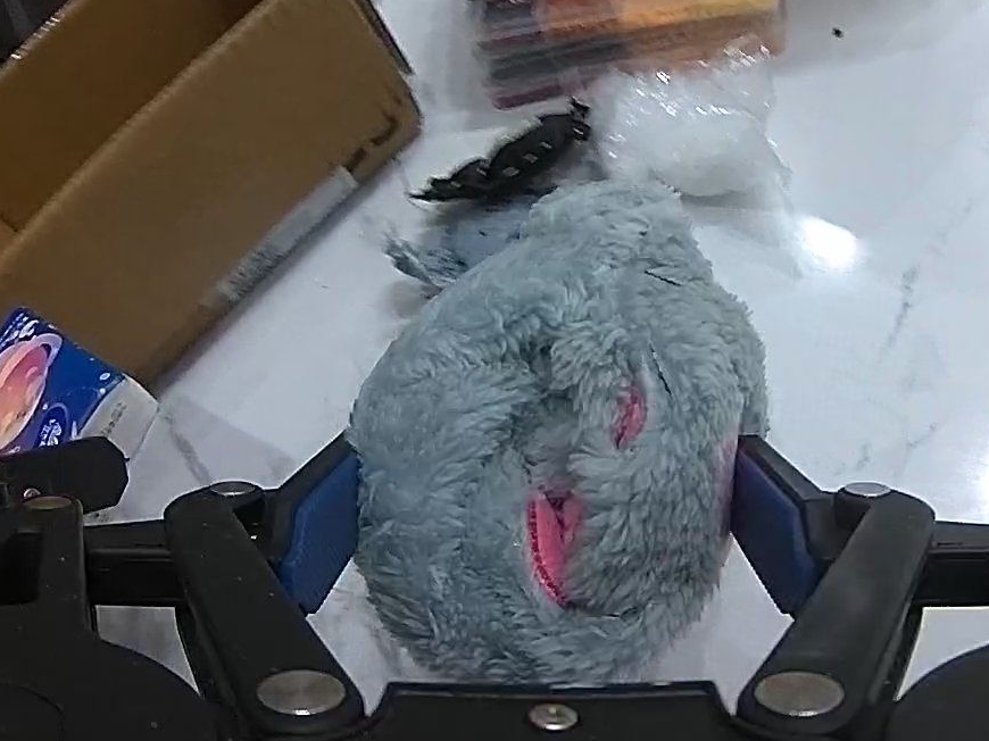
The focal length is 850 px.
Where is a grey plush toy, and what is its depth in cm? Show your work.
Position in the image: (543, 435)
Opposite edges: (350, 433), (745, 433)
Span in pixels = 745 - 350 = 395 px
True span: about 6.0 cm
Distance from the camera = focal length * true span / span in pixels = 850 * 6.0 / 395 = 12.9 cm
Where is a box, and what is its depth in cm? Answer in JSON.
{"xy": [121, 184], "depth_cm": 27.5}
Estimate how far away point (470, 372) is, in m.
0.124
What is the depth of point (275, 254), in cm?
33.6
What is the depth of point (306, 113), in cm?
31.4
